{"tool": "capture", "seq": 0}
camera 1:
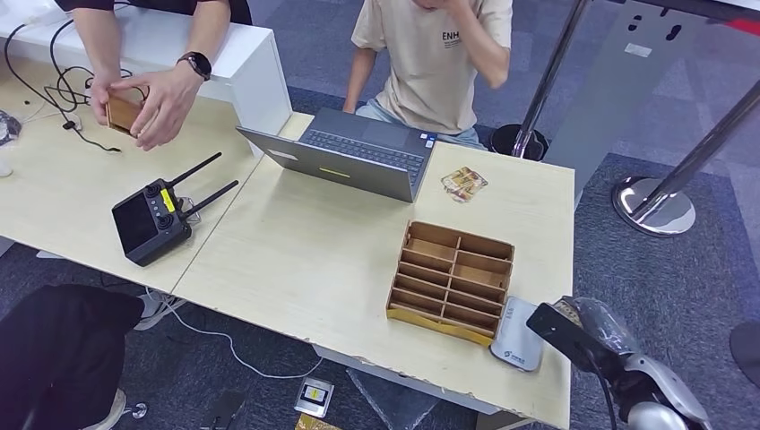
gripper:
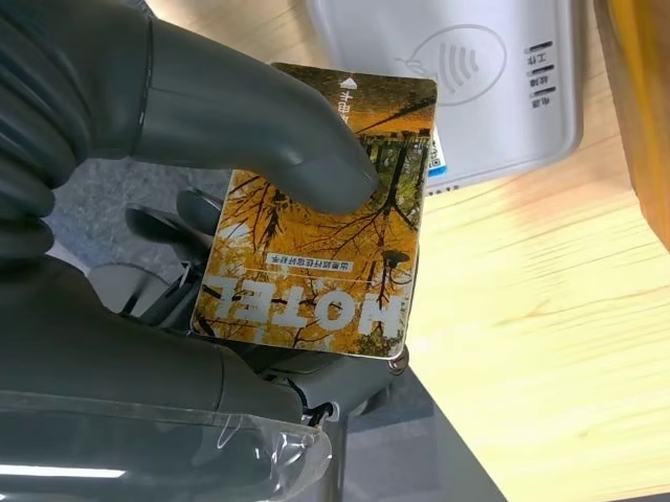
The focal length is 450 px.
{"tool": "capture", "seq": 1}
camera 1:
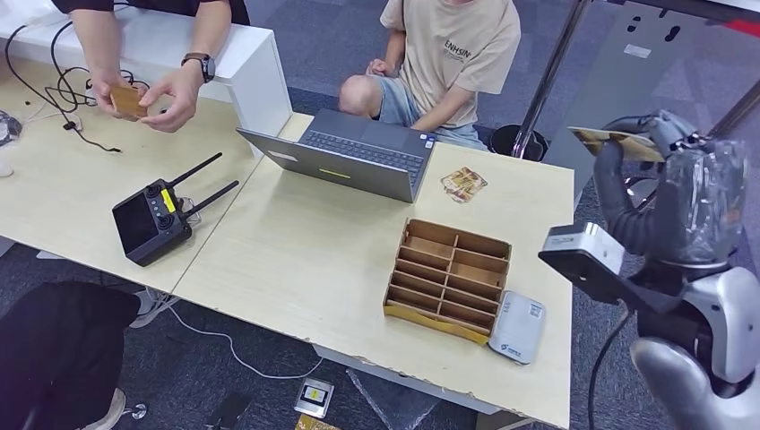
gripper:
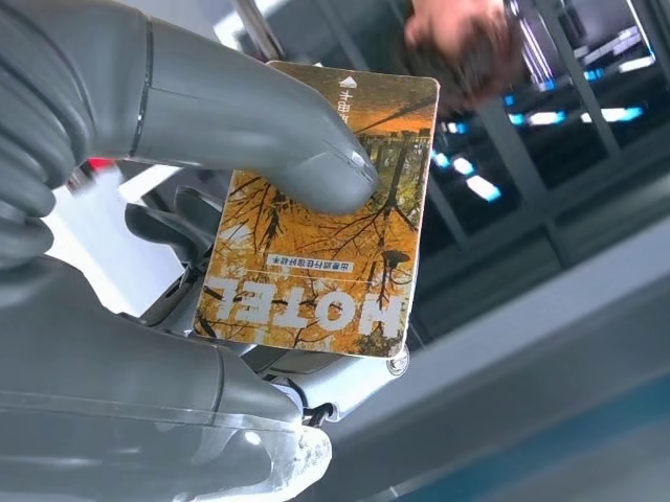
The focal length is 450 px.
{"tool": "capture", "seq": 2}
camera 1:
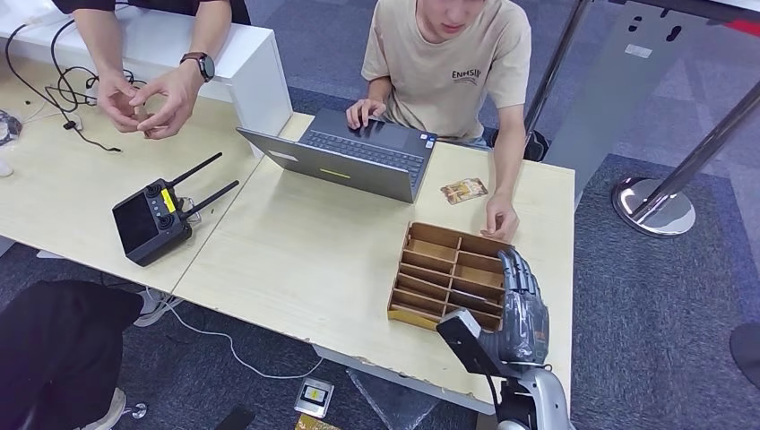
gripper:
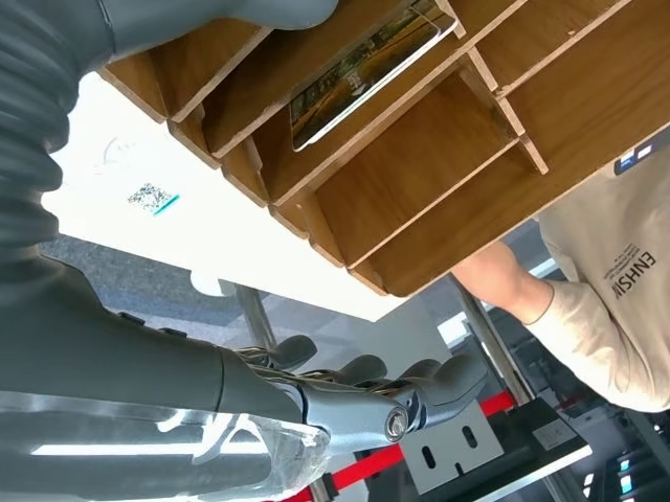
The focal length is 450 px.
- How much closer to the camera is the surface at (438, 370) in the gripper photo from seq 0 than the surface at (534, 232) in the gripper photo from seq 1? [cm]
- 266.0 cm
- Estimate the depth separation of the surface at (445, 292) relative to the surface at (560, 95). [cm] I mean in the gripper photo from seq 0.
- 9.0 cm
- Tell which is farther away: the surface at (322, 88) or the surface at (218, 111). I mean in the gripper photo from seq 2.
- the surface at (218, 111)
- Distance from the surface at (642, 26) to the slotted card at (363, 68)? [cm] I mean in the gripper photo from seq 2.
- 14.9 cm
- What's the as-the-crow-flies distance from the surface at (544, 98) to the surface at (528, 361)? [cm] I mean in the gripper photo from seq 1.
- 171.5 cm
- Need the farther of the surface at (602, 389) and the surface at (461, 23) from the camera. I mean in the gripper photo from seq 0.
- the surface at (602, 389)
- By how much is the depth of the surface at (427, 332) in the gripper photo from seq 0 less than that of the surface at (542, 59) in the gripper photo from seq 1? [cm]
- 252.3 cm
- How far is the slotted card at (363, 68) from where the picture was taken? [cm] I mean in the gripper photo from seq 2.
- 14.1 cm
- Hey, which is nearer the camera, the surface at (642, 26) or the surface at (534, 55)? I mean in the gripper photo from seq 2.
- the surface at (534, 55)
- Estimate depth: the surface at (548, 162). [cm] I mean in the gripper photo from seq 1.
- 292.5 cm
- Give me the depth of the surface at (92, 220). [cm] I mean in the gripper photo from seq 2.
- 28.1 cm
